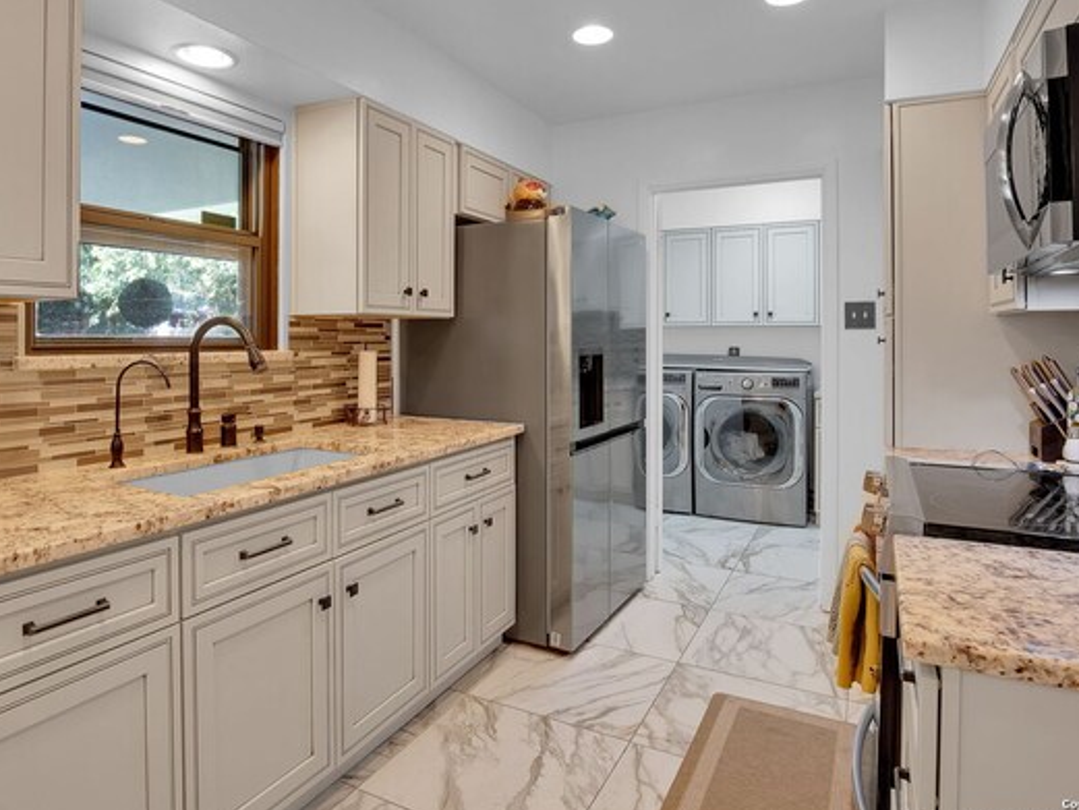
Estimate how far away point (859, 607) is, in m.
1.712
